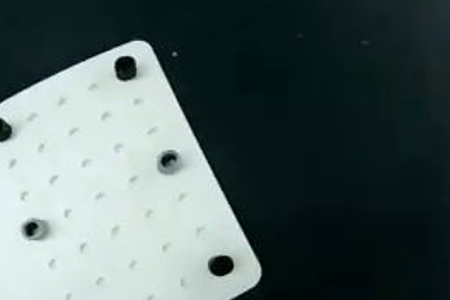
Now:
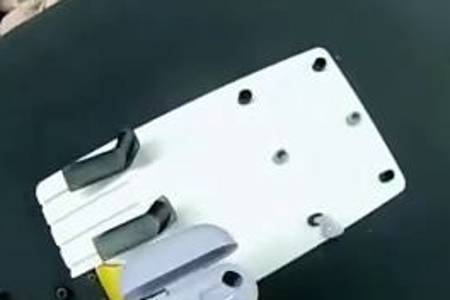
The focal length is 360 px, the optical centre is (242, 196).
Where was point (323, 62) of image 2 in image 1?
[129, 64]
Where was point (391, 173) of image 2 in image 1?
[228, 259]
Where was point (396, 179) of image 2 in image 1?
[239, 269]
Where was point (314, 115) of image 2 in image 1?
[98, 157]
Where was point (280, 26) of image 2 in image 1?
[90, 11]
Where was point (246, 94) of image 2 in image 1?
[0, 126]
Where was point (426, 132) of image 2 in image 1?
[318, 182]
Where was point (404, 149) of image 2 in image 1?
[269, 213]
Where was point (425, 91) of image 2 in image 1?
[326, 110]
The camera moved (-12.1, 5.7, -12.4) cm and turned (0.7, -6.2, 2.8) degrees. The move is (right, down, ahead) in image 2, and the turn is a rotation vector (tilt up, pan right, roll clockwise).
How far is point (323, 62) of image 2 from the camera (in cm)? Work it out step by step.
In image 1: (129, 64)
Lens distortion: too large to triangulate
Depth by eye ≈ 31.0 cm
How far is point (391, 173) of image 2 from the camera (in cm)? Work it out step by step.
In image 1: (228, 259)
Lens distortion: too large to triangulate
Depth by eye ≈ 30.3 cm
